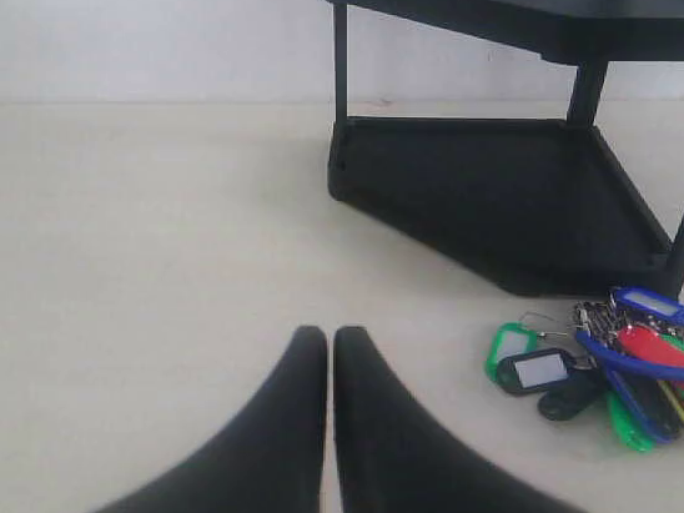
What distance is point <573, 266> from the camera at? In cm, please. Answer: 40.5 centimetres
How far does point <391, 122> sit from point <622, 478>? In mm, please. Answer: 378 millimetres
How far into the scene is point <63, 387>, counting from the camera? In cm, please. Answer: 35.6 centimetres
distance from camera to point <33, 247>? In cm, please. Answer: 46.0 centimetres
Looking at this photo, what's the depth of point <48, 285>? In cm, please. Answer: 42.6 centimetres
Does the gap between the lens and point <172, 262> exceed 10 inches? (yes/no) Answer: Yes
